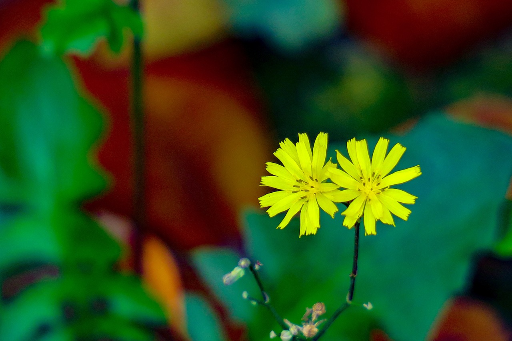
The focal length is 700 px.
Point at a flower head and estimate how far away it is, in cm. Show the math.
Location: (301, 182)
Endpoints: (299, 236), (303, 133)
Size in pixels = √((303 - 299)² + (236 - 133)²) = 103 px
True size ≈ 1.6 cm
Distance = focal length · true size / size in pixels = 700 · 1.6 / 103 = 10.9 cm
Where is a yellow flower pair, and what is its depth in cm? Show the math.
Location: (351, 177)
Endpoints: (262, 182), (420, 174)
Size in pixels = √((420 - 262)² + (182 - 174)²) = 158 px
True size ≈ 2.5 cm
Distance = focal length · true size / size in pixels = 700 · 2.5 / 158 = 11.1 cm
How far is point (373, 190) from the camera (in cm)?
10.8
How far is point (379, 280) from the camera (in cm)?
16.4
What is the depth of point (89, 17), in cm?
13.9
